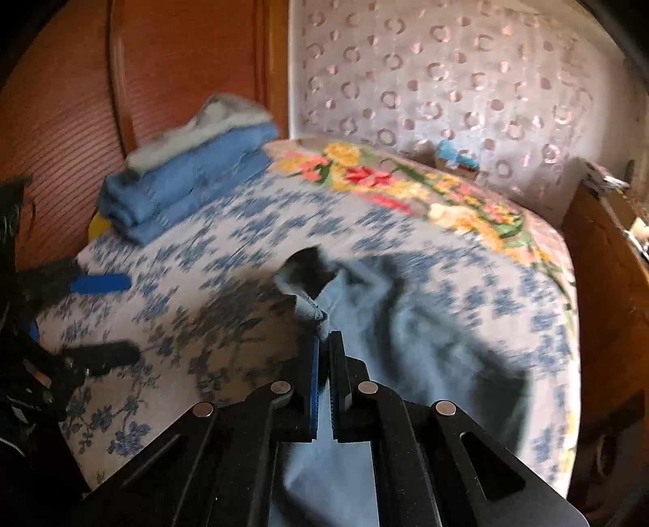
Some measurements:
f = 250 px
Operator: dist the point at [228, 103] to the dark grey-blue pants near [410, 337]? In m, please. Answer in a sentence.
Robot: The distance from the point at [228, 103] to the dark grey-blue pants near [410, 337] is 0.386 m.
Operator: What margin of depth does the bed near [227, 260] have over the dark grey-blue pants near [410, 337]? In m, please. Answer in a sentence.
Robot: In this image, the bed near [227, 260] is behind the dark grey-blue pants near [410, 337] by roughly 0.063 m.
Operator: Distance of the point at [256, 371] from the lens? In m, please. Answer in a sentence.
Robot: Along the camera's viewing axis, the point at [256, 371] is 0.166 m out.
